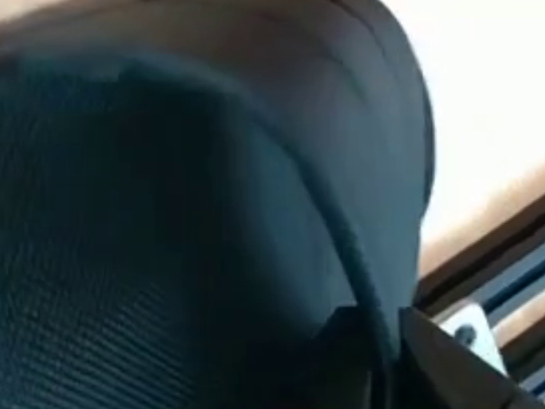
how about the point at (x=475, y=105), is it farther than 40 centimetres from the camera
no
